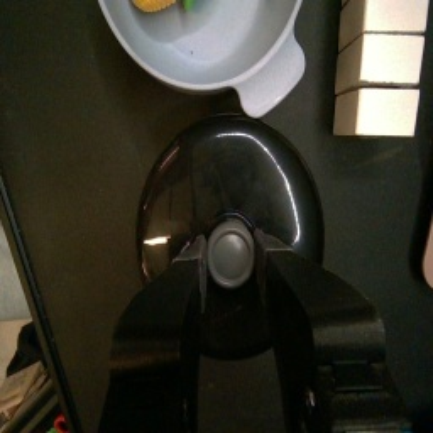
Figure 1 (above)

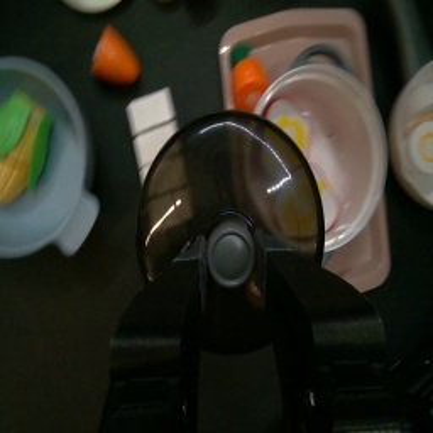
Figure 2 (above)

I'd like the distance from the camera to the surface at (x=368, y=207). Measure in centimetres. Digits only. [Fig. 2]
24.4

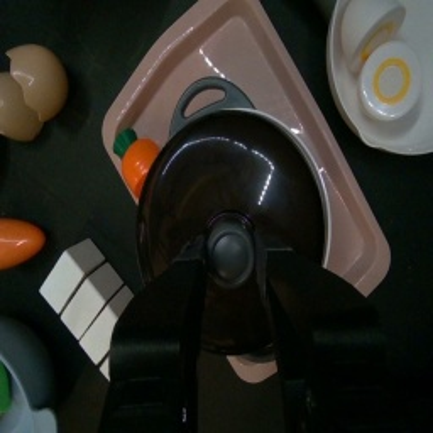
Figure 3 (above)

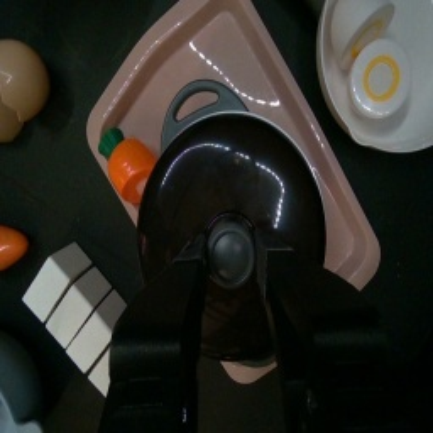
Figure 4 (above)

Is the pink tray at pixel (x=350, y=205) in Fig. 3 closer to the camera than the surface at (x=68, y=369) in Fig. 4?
yes

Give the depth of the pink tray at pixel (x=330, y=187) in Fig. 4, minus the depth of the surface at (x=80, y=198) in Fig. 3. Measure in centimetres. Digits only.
-3.5

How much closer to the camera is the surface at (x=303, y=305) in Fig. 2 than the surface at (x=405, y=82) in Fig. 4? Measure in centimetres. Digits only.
10.1

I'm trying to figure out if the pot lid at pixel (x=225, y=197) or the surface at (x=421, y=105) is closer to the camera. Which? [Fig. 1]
pot lid at pixel (x=225, y=197)

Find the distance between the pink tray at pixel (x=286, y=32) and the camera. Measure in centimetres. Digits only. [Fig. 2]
28.4

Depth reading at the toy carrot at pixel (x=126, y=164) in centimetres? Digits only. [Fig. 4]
20.0

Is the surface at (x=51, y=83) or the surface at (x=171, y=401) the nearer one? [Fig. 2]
surface at (x=171, y=401)

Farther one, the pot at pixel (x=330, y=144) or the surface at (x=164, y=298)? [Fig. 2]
pot at pixel (x=330, y=144)

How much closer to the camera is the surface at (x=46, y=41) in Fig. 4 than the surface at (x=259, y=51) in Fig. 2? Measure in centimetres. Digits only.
5.8

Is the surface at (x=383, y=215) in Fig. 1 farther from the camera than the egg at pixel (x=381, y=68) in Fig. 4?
yes

